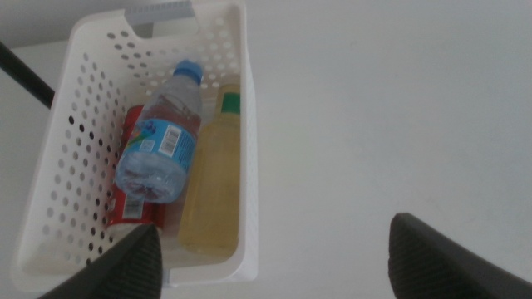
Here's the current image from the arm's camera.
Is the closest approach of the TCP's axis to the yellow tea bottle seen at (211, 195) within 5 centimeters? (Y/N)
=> N
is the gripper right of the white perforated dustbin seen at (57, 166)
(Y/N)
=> Y
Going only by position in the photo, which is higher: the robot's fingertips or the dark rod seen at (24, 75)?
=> the dark rod seen at (24, 75)
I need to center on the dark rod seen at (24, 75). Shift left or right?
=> left
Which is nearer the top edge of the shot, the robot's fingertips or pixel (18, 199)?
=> pixel (18, 199)
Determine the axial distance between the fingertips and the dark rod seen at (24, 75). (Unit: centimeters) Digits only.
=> 27.1
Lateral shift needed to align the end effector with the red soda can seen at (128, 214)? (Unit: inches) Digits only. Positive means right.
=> -5.7
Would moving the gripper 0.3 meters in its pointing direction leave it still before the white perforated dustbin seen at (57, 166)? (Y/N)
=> N
